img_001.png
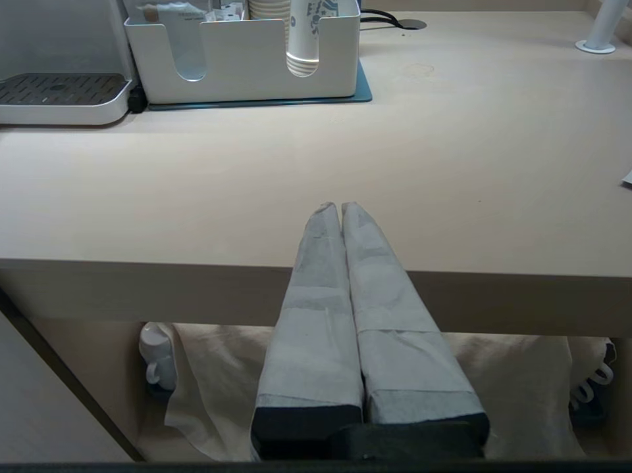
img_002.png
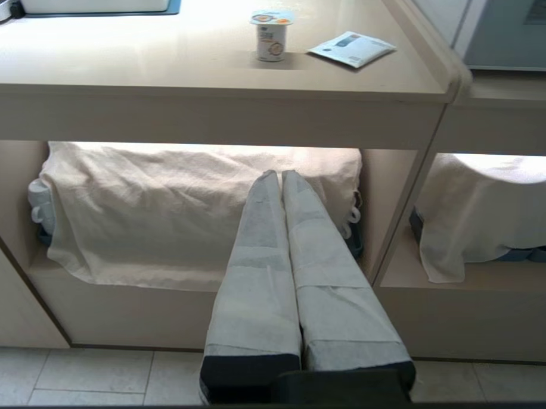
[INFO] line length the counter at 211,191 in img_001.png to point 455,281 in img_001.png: 25.0 centimetres
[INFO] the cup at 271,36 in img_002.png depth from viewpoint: 58.7 centimetres
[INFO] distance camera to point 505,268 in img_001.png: 35.9 centimetres
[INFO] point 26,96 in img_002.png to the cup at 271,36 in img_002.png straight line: 37.6 centimetres
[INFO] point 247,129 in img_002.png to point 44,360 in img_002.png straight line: 102.6 centimetres
